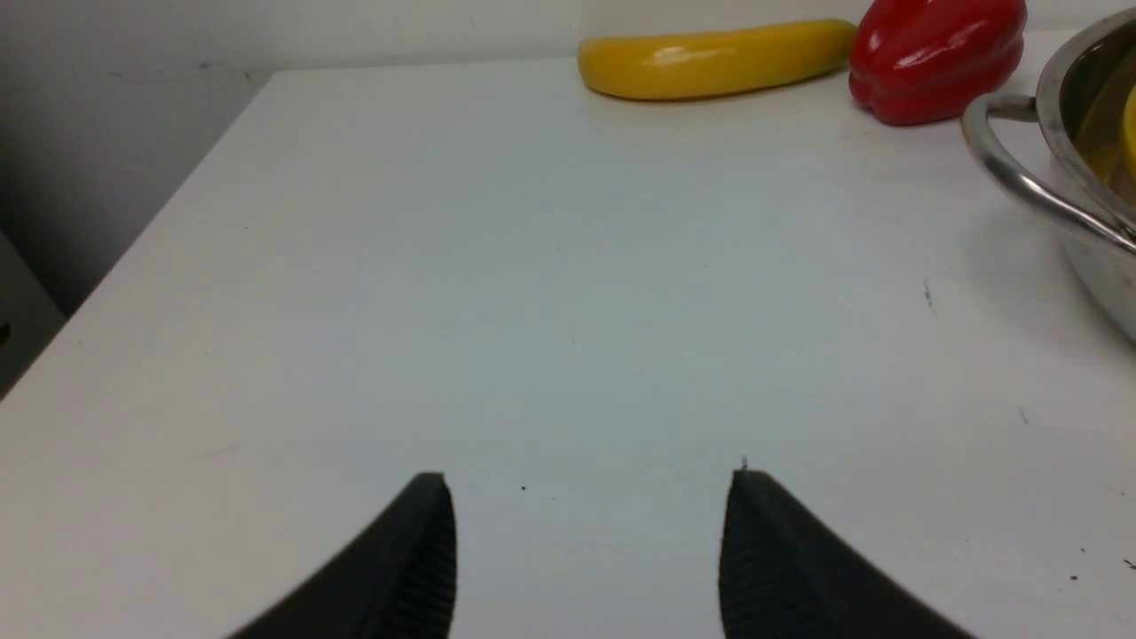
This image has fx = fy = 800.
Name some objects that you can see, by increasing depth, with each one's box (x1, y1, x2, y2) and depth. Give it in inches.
1. metal pot: [961, 9, 1136, 340]; 13.4 in
2. red bell pepper: [849, 0, 1028, 125]; 16.3 in
3. yellow object: [578, 20, 856, 100]; 18.5 in

